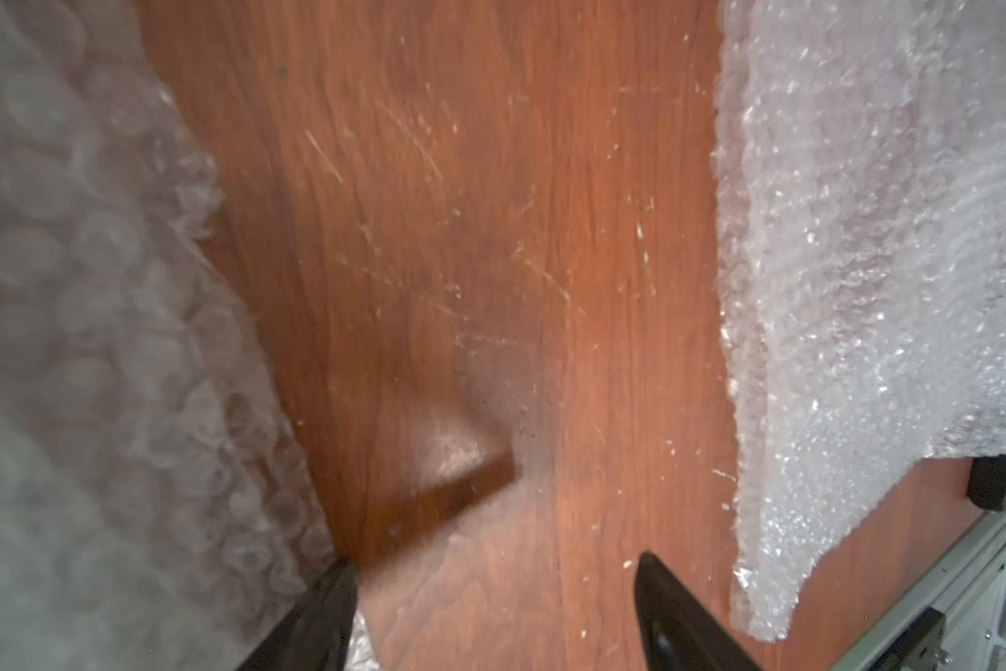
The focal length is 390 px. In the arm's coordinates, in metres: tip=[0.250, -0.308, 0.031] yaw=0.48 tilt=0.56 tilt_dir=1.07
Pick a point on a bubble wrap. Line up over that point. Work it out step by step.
Bubble wrap: at (891, 125)
Going straight down, the gripper lands at: (477, 532)
Offset right in the picture: about 0.165 m
Offset up in the picture: about 0.118 m
Picture right, in the arm's axes = (cos(yaw), sin(yaw)) = (cos(0.48), sin(0.48)) = (0.887, 0.462)
Picture up, in the arm's axes = (-sin(yaw), cos(yaw)) = (-0.462, 0.887)
Move = offset right * picture right + offset up * picture up = 0.165 * (0.887, 0.462) + 0.118 * (-0.462, 0.887) = (0.092, 0.181) m
New position = tip + move = (0.250, -0.308) + (0.092, 0.181) = (0.342, -0.127) m
Length of the move = sqrt(0.092^2 + 0.181^2) = 0.203 m
Lined up before the move (within 0.02 m)? 0.203 >= 0.02, so no
